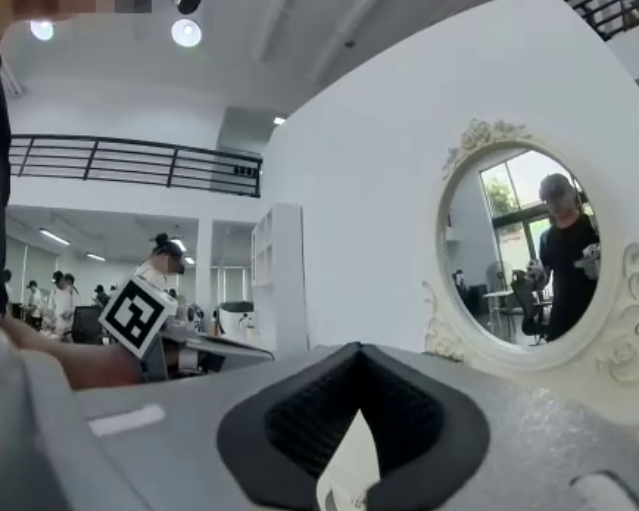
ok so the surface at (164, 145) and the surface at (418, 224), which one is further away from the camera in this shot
The surface at (164, 145)
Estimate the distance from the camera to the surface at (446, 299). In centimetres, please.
61.1 centimeters
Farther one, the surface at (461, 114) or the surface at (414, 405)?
The surface at (461, 114)
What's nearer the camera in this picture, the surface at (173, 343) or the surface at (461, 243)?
The surface at (173, 343)
